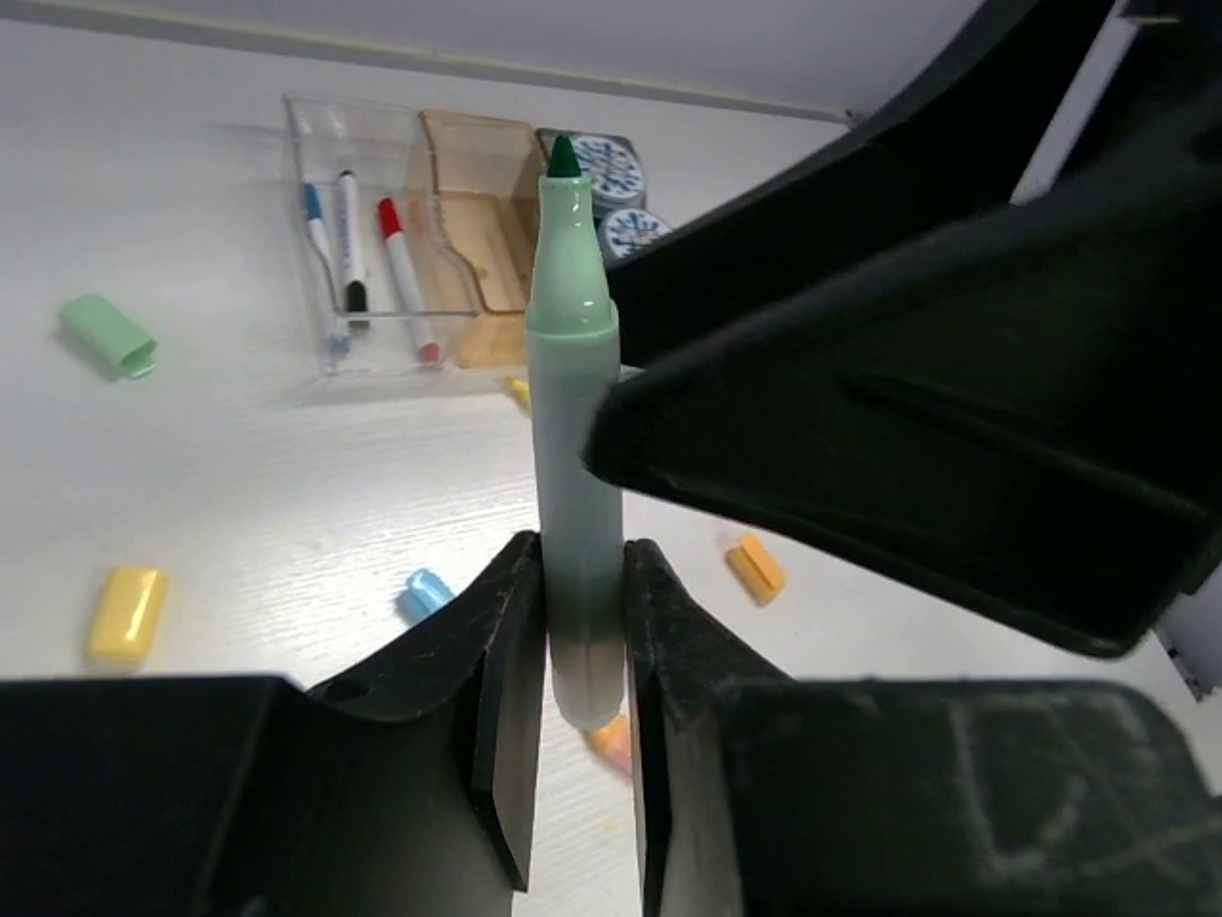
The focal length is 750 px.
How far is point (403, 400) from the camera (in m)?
0.446
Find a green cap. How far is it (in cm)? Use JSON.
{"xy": [90, 316], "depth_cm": 37.0}
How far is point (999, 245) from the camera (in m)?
0.090
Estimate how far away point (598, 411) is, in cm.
10.1
